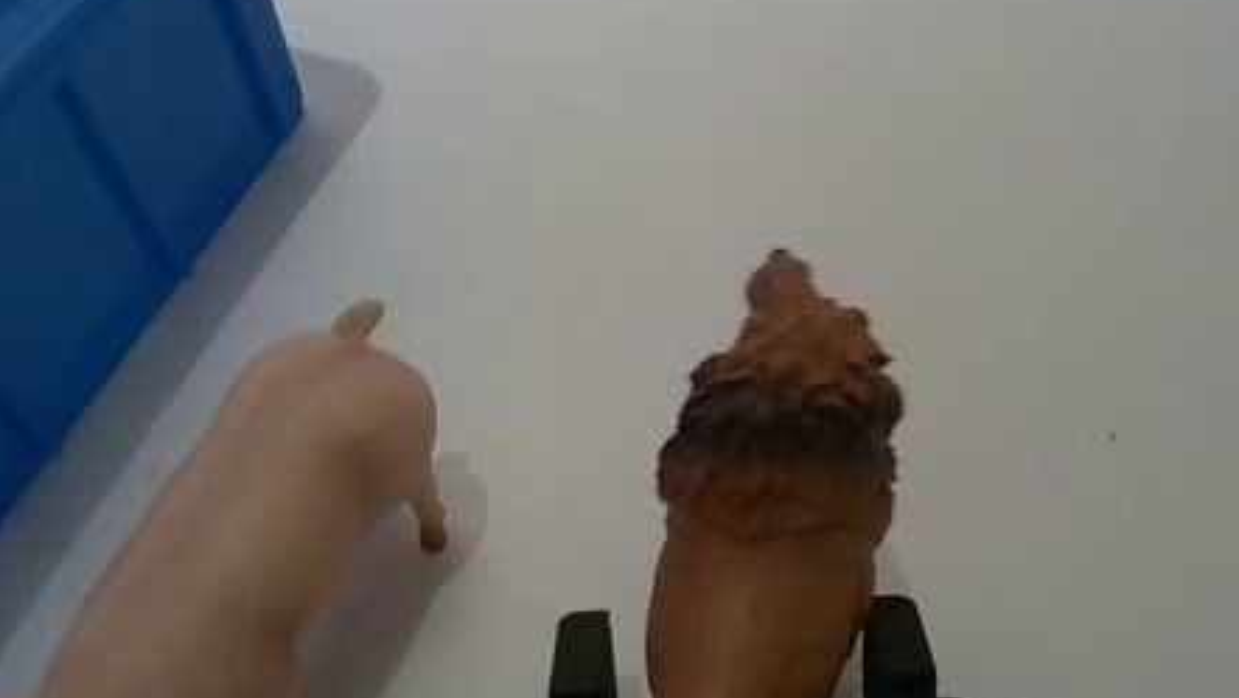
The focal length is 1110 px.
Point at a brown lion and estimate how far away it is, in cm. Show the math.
Location: (761, 545)
Edge pixels: (660, 557), (874, 591)
Apparent size = sqrt((874 - 660)^2 + (591 - 557)^2) = 217 px
Physical size ≈ 3.0 cm
Depth = focal length * physical size / apparent size = 1110 * 3.0 / 217 = 15.3 cm
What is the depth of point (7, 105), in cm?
17.4
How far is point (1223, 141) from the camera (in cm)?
27.0
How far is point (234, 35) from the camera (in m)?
0.23
